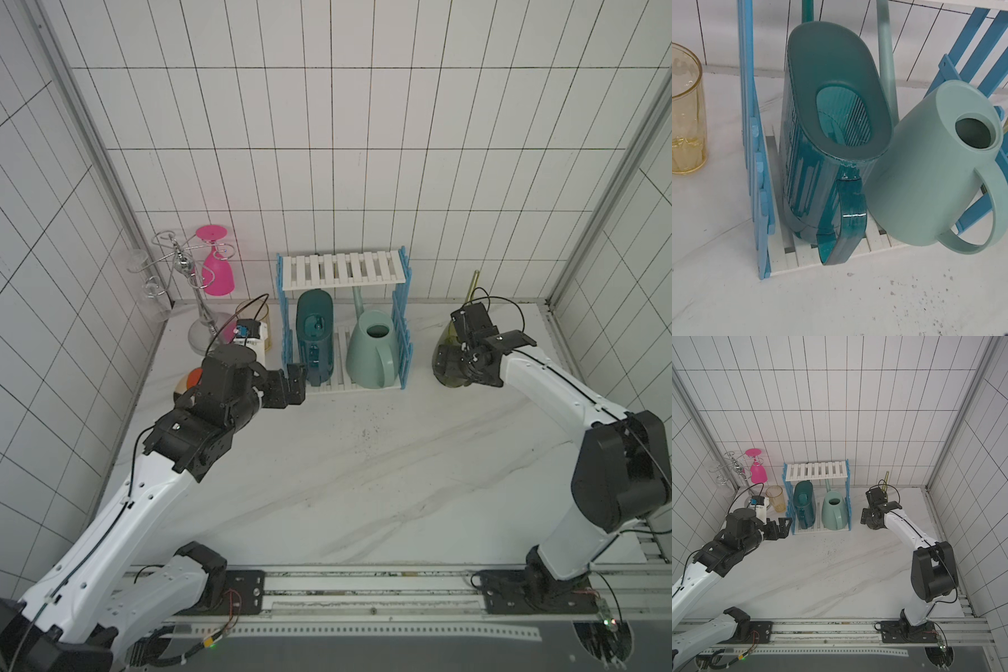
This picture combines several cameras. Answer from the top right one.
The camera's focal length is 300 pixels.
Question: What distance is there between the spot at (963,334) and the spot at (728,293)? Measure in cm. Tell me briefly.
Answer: Between the spot at (963,334) and the spot at (728,293), the distance is 29.6 centimeters.

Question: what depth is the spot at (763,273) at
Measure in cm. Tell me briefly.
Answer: Seen from the camera, the spot at (763,273) lies at a depth of 34.7 centimeters.

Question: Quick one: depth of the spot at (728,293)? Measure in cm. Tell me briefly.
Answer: The spot at (728,293) has a depth from the camera of 33.8 centimeters.

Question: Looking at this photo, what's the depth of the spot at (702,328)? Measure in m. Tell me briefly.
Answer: Along the camera's viewing axis, the spot at (702,328) is 0.315 meters out.

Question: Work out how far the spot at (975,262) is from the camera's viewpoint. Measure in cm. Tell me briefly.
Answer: The spot at (975,262) lies at roughly 43.9 centimeters from the camera.

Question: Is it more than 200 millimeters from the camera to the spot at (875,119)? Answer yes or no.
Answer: Yes

